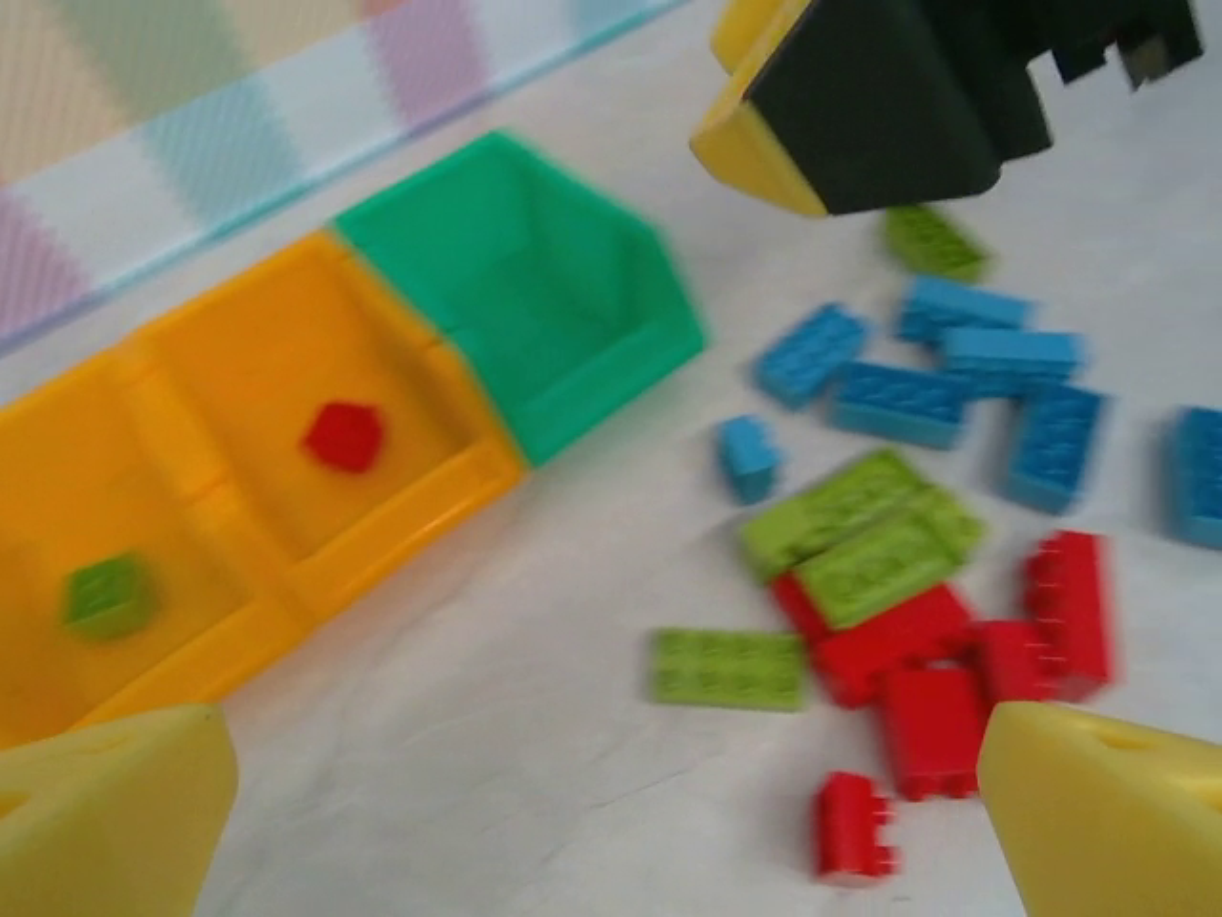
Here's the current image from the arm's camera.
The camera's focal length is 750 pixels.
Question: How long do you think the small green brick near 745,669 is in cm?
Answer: 6.3 centimeters

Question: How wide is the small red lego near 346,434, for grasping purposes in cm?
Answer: 3.7 centimeters

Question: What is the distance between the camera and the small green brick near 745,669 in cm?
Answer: 32.0 centimeters

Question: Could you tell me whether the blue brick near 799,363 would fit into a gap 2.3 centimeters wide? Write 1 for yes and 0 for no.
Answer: 0

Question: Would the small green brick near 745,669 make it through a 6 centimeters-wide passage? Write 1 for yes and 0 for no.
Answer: 1

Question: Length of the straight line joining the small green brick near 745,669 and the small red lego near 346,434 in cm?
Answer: 23.5 centimeters

